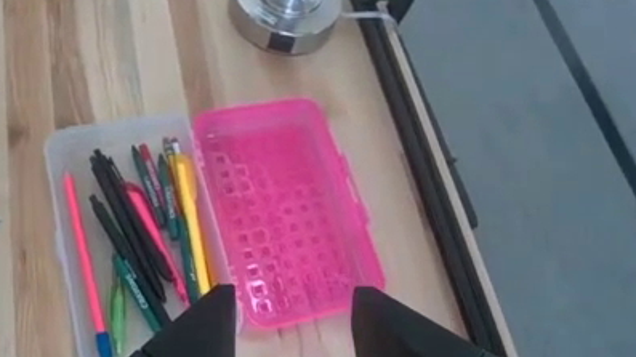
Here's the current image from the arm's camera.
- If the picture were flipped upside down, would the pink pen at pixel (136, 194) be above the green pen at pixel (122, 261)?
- No
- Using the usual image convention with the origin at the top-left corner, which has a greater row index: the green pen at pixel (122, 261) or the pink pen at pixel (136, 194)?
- The green pen
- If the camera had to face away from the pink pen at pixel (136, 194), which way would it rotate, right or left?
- Right
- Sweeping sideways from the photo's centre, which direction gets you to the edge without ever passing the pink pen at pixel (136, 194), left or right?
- Right
